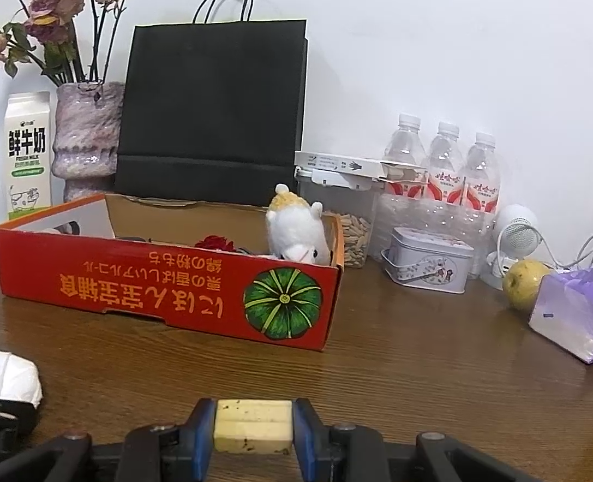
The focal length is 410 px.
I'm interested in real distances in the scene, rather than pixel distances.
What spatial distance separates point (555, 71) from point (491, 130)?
0.181 meters

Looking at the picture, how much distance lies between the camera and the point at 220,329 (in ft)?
1.023

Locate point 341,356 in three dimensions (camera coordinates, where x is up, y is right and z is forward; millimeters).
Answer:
(-89, 36, 306)

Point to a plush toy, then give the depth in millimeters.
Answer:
(299,233), 337 millimeters

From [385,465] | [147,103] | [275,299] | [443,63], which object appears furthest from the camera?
[443,63]

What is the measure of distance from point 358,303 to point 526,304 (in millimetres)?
229

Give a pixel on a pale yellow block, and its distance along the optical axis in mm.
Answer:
[251,424], 124 mm

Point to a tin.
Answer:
(430, 261)

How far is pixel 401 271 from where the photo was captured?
499mm

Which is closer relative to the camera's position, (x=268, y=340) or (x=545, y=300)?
(x=268, y=340)

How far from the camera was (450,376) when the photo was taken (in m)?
0.297

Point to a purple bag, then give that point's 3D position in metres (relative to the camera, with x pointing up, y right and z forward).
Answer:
[580, 315], at (-0.064, 0.315, 0.361)

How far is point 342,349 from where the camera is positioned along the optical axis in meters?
0.320

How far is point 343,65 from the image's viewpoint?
1.927ft

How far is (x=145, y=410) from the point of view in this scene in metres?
0.210

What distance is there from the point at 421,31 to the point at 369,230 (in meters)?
0.339

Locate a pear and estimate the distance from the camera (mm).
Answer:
[523,284], 453 mm

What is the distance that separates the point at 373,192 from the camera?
52.0 cm

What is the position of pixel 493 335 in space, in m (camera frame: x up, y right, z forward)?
(-0.091, 0.212, 0.387)

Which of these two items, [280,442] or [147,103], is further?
[147,103]

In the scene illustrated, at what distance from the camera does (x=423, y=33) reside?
0.561 m

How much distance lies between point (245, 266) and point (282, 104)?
0.277 m
